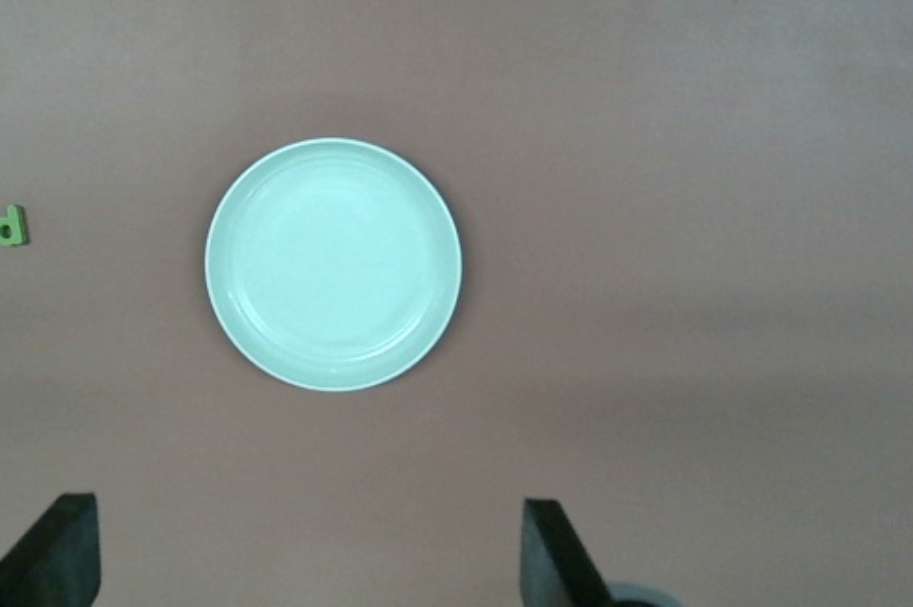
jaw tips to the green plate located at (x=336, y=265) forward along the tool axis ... 414 mm
